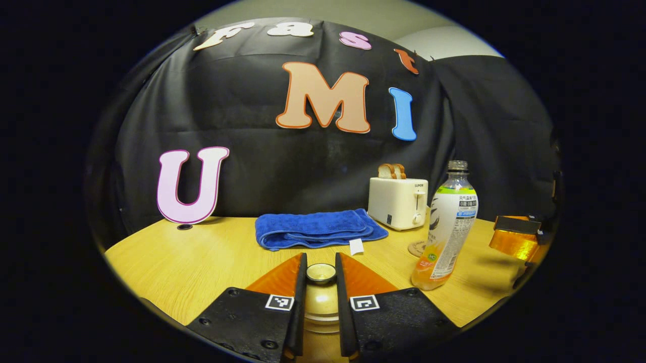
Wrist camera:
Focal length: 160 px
i need the depth for the spot at 380,229
Options: 0.411 metres | 0.212 metres
Answer: 0.411 metres
Give the depth of the spot at 382,215 relative to the camera.
Options: 0.926 metres | 0.470 metres
Answer: 0.470 metres
How far into the scene is the spot at 398,123, counting from the camera?
Options: 2.124 metres | 1.120 metres | 4.029 metres | 0.591 metres
Answer: 0.591 metres
Quick one: depth of the spot at 381,73?
Options: 0.249 metres | 0.168 metres | 0.368 metres | 0.545 metres
Answer: 0.545 metres
Of the spot at 447,189 and the spot at 192,208, which one is farther from the camera?
Options: the spot at 447,189 | the spot at 192,208
Answer: the spot at 192,208
What's the distance to the spot at 275,160 from the camera position?
Options: 0.514 metres | 0.906 metres
Answer: 0.514 metres
How far is the spot at 381,73 away from the spot at 275,160?
Options: 1.423 metres | 0.653 metres | 3.102 metres
Answer: 0.653 metres
how far away is the spot at 382,215 from the spot at 447,189
Options: 0.344 metres | 0.162 metres
Answer: 0.344 metres
